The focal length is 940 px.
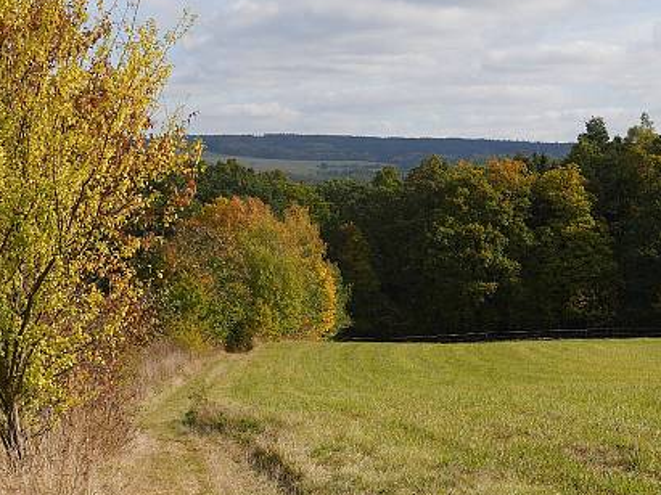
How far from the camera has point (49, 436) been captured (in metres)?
11.7

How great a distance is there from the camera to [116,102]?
11.3 metres

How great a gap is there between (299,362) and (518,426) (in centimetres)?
2956

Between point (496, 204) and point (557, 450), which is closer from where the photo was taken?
point (557, 450)

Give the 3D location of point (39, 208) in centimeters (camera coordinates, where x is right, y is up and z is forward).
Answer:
(-329, 44, 1047)

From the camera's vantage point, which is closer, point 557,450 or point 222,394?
point 557,450

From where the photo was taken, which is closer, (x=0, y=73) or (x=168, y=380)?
(x=0, y=73)

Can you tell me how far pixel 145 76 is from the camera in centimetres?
1190

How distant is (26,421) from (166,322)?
31.9m

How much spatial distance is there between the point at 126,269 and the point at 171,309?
106ft

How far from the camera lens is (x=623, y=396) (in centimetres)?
2288

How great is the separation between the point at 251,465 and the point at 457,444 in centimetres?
324

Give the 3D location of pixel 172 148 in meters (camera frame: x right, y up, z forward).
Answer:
(-2.12, 1.33, 12.55)

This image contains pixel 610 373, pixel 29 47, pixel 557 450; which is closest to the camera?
pixel 29 47

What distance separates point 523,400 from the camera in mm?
22324

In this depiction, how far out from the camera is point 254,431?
18.1m

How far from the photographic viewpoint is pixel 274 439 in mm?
16440

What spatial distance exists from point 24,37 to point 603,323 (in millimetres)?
62776

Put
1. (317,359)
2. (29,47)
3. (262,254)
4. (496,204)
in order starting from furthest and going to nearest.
(496,204) → (262,254) → (317,359) → (29,47)

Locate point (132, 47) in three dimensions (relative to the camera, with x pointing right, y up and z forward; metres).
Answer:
(-2.49, 2.52, 11.69)

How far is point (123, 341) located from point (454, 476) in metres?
4.78

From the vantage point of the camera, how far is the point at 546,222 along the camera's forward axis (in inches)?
2797

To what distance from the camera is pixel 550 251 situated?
68.1 m
